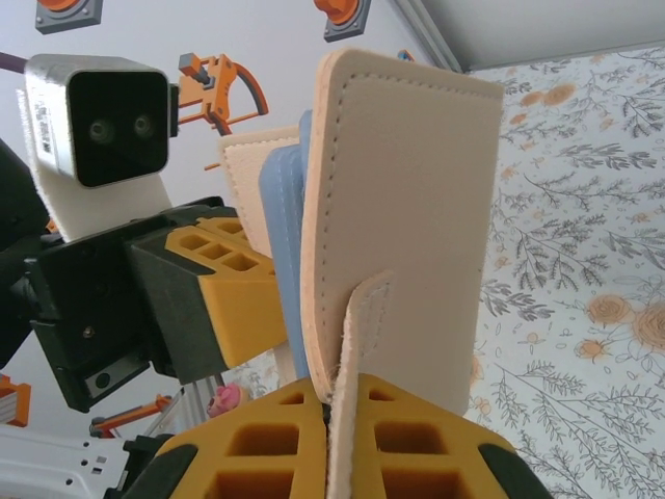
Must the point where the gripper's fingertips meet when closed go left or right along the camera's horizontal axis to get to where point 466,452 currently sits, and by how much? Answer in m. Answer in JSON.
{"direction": "right", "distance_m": 0.019}

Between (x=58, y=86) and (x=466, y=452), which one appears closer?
(x=466, y=452)

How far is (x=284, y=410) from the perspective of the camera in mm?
74

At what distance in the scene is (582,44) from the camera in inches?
24.22

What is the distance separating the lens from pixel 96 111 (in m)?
0.15

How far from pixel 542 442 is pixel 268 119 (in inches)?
23.79

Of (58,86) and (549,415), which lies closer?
(58,86)

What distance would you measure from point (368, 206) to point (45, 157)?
0.452 feet

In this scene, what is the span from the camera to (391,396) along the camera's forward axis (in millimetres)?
79

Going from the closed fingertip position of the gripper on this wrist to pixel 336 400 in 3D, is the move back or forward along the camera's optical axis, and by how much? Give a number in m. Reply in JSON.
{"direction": "back", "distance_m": 0.023}

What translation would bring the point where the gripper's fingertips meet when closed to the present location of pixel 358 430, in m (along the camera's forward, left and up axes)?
(-0.026, -0.004, 0.004)

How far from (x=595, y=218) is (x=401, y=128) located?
1.332 feet

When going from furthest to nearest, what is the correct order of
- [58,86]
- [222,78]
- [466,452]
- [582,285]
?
[222,78] > [582,285] > [58,86] > [466,452]

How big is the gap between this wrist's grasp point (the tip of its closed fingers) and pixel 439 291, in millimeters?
37

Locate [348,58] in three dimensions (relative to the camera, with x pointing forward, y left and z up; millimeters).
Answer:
(67, -2, 31)

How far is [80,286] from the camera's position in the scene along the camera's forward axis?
14.9 centimetres

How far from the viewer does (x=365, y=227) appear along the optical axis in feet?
0.26

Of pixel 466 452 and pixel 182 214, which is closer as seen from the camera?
pixel 466 452

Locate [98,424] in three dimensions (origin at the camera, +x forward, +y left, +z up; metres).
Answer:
(0.711, 0.413, -0.308)

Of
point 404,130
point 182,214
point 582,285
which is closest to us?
point 404,130

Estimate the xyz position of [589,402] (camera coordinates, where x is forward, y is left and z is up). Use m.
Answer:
(0.312, -0.197, -0.119)

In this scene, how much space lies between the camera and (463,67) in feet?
2.70

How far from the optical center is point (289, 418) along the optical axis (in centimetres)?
7.1

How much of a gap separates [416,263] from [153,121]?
13.0 centimetres

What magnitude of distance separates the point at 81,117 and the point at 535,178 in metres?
0.48

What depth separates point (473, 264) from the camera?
0.12 meters

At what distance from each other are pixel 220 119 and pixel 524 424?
598mm
